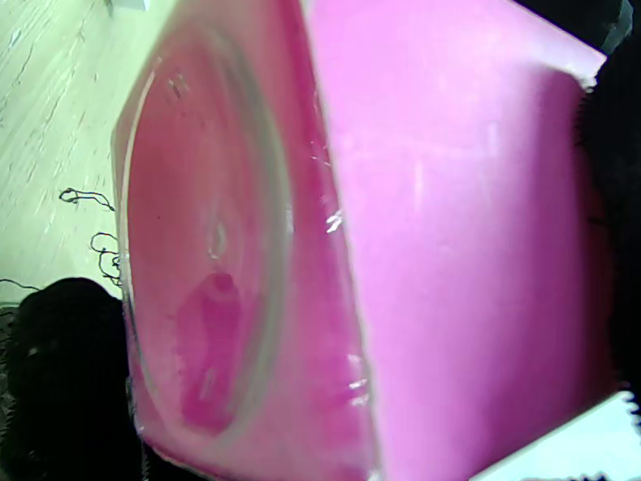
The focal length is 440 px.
Depth to point (593, 175), please.
7.0 cm
Estimate how far from the lens point (456, 45) is.
6.9 cm
Need depth of point (545, 422) from the camera.
6.5 cm
Measure how far point (456, 45) and point (508, 197) are from each other.
2.5 cm
Quick one: depth of point (98, 258)?
39.5 cm
Let me know the depth of point (508, 197).
6.7 cm
How far back from the lens is point (434, 186)?
6.3 cm
How far apart, point to point, are point (545, 422) and point (487, 418)?
1.1 cm
